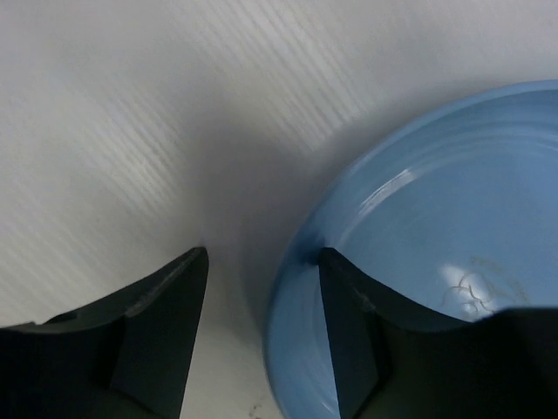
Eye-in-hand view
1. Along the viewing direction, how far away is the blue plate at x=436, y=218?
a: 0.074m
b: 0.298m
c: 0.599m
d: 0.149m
d
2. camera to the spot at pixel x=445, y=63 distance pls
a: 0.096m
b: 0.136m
b
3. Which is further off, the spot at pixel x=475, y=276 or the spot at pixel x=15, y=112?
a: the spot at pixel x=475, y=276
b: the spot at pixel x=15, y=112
a
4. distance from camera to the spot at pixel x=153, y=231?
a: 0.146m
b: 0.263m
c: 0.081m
a
